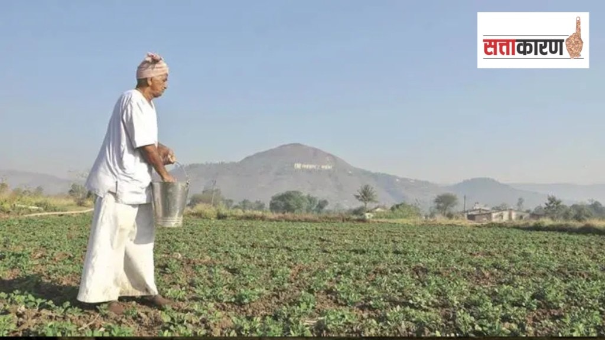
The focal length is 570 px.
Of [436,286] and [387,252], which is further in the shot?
[387,252]

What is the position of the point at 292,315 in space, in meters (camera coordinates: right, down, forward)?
(-0.09, 1.23, 4.80)

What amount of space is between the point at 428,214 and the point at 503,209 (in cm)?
2048

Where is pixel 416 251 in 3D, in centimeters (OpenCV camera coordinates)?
(224, 160, 1119)

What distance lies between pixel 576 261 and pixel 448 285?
17.7 feet

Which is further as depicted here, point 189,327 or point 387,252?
point 387,252

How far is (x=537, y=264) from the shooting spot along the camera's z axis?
941 centimetres

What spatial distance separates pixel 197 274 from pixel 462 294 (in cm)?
316

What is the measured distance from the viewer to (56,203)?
96.2 feet

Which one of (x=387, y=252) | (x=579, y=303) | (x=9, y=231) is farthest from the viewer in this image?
(x=9, y=231)

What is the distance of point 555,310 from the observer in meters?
5.48

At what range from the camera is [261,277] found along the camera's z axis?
6.91 metres

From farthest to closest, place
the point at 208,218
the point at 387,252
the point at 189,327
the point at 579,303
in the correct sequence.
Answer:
the point at 208,218 → the point at 387,252 → the point at 579,303 → the point at 189,327

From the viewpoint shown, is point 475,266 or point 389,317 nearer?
point 389,317

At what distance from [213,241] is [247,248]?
1685 millimetres

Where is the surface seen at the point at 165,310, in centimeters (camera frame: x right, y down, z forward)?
(-118, 120, 489)

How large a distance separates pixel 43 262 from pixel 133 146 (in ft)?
13.1

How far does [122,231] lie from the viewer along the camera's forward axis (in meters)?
4.78

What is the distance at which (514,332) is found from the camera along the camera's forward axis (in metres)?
4.64

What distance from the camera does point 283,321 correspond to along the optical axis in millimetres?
4688

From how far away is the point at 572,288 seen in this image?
22.0 ft

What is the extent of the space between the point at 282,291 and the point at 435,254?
18.5 feet

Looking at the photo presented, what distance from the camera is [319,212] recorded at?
116 ft
